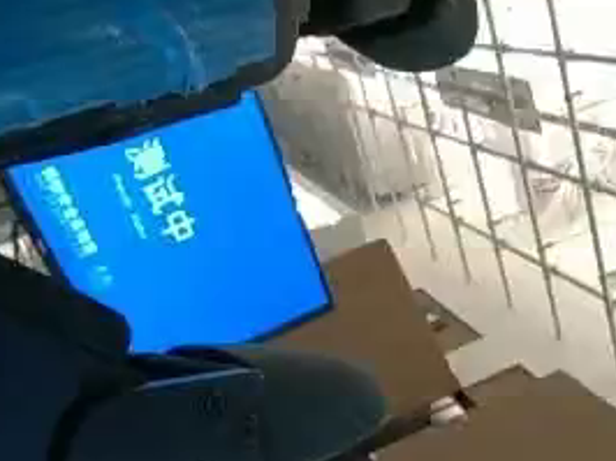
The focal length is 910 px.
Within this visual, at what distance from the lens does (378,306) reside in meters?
4.223

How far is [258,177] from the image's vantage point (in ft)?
4.205

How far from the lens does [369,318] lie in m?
4.188

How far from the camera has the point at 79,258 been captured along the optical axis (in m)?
1.224

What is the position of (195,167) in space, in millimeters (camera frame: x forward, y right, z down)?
(1245, -152, -83)

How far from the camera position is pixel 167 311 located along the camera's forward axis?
4.227ft

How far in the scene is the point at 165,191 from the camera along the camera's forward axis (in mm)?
1240

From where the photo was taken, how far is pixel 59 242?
3.957ft

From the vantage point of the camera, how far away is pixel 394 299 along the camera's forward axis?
426.4 cm

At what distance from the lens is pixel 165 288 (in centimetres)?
127.9
